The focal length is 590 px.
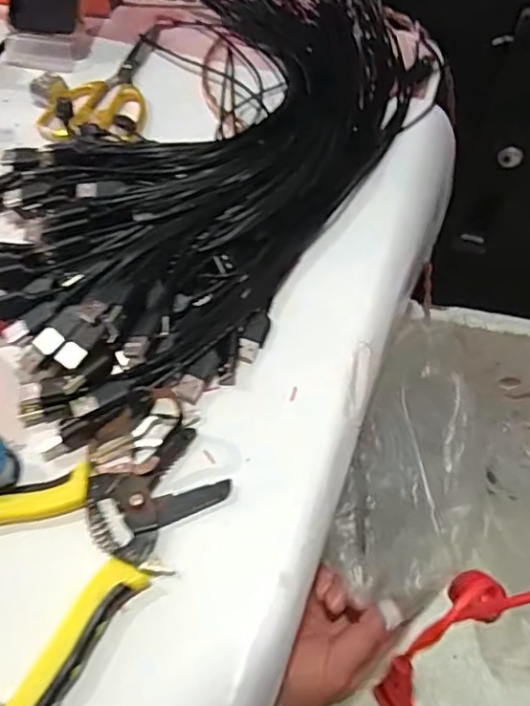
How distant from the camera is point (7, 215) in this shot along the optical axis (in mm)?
416

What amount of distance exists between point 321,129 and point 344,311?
137 millimetres

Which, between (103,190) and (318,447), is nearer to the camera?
(318,447)

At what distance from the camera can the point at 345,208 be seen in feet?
1.36

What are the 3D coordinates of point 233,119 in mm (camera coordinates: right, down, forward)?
(-27, -194, 460)

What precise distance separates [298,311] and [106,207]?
0.14 meters

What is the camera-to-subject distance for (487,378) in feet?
2.53

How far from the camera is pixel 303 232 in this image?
395 millimetres

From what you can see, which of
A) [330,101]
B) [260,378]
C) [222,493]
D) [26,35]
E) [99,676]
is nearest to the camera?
[99,676]

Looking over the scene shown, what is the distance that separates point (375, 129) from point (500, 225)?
1.107 feet

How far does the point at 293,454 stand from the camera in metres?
0.34

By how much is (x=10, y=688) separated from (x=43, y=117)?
408 mm

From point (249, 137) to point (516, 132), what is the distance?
364 millimetres

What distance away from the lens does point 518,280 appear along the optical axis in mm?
763

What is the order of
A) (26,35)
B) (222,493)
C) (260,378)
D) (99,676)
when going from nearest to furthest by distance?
(99,676), (222,493), (260,378), (26,35)

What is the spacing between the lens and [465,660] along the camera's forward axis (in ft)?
2.44

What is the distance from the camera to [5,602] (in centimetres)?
29.3

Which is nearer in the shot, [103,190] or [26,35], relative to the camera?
[103,190]

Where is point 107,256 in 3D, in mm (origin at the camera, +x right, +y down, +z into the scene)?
(-100, -64, 356)

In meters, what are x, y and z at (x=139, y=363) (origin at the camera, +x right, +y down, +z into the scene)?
(-0.073, 0.002, 0.333)

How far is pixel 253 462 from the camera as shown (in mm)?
334

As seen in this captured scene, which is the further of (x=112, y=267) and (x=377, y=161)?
(x=377, y=161)

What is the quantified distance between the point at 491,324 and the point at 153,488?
52.4cm
